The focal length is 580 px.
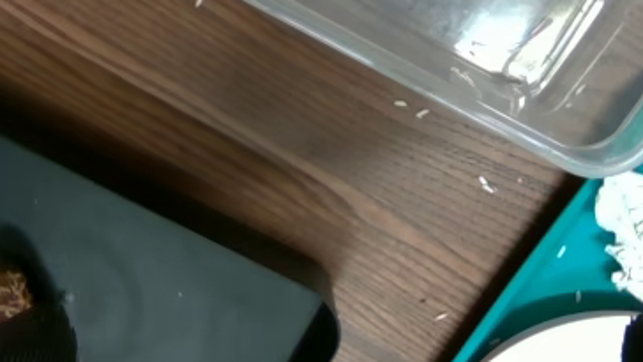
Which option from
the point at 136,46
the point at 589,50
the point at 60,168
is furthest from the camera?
the point at 60,168

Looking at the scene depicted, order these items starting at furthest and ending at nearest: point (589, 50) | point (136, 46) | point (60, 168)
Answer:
point (60, 168), point (136, 46), point (589, 50)

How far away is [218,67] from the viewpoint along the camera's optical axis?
11.01 inches

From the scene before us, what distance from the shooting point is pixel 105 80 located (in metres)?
0.287

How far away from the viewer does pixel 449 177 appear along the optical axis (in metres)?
0.285

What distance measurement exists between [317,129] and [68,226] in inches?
5.61

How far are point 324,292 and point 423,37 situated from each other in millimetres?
133

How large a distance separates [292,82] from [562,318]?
0.603 feet

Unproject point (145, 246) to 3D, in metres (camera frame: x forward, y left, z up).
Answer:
(0.310, 0.092, -0.034)

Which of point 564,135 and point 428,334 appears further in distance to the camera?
point 428,334

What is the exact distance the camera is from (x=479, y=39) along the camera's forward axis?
0.262 m

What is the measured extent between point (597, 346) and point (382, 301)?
0.373 ft

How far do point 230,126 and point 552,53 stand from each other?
15.9 cm

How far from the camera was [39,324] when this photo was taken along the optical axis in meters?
0.090

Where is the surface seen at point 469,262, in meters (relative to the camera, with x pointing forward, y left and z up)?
(0.299, -0.076, -0.042)

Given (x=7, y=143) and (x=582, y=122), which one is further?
(x=7, y=143)

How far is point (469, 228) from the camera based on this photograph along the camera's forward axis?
0.960 ft

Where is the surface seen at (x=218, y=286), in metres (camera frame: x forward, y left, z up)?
(0.313, 0.054, -0.056)

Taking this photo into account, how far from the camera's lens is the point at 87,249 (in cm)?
31.4

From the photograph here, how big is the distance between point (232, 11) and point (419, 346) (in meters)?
0.201

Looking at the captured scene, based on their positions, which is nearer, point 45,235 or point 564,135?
point 564,135

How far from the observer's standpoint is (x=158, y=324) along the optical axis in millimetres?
324

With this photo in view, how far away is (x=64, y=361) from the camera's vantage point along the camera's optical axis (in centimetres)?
9.9
